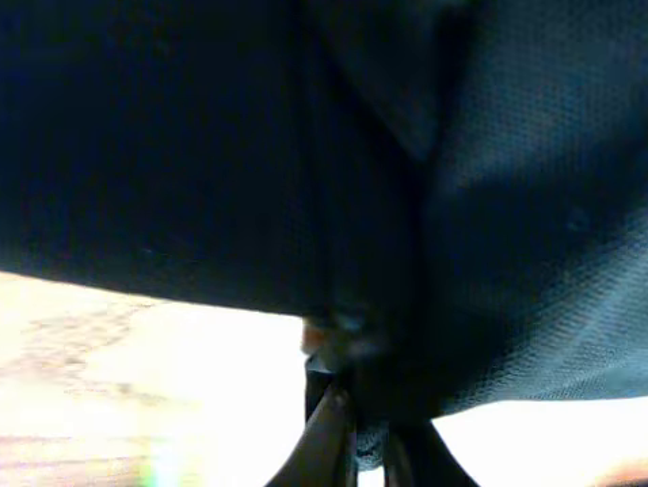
Does the ray from the fingers go within 0.04 m of the black fabric seen at (571, 202)? True or false?
=> False
